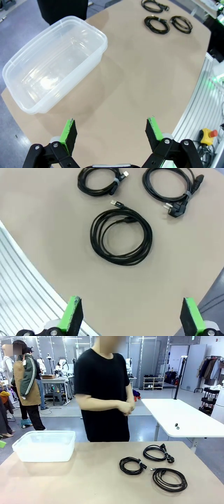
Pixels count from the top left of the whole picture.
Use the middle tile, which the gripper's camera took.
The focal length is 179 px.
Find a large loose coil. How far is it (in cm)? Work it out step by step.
Pixel: (97, 237)
Edge pixels: (107, 260), (135, 211)
Size in pixels = sqrt((135 - 107)^2 + (260 - 211)^2) = 56 px
Physical size ≈ 14.7 cm
Distance = focal length * physical size / size in pixels = 179 * 14.7 / 56 = 47.0 cm
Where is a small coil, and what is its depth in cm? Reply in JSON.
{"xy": [83, 179], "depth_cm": 51.4}
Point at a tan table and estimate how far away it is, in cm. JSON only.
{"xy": [204, 241], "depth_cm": 44.0}
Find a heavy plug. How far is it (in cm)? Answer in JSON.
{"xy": [180, 209], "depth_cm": 44.9}
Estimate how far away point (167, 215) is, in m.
0.47
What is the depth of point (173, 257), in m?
0.44
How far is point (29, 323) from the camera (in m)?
0.56
